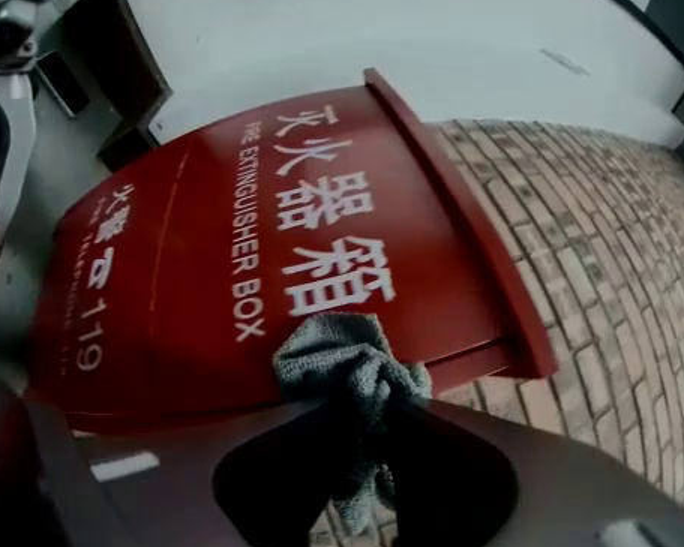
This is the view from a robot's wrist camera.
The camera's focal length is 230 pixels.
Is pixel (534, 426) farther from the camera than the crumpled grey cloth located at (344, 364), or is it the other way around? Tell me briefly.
Pixel (534, 426) is deeper.

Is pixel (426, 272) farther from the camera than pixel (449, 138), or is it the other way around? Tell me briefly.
Pixel (449, 138) is deeper.

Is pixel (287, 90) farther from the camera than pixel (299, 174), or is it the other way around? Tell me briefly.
Pixel (287, 90) is deeper.

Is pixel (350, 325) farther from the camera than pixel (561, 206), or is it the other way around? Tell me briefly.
Pixel (561, 206) is deeper.

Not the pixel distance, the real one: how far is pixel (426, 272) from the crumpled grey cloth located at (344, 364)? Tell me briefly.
It's about 7.1cm.

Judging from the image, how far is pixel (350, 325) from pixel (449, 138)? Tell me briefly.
It comes to 56.1cm.

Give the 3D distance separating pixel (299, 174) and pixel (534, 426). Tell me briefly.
Just about 42.6cm.

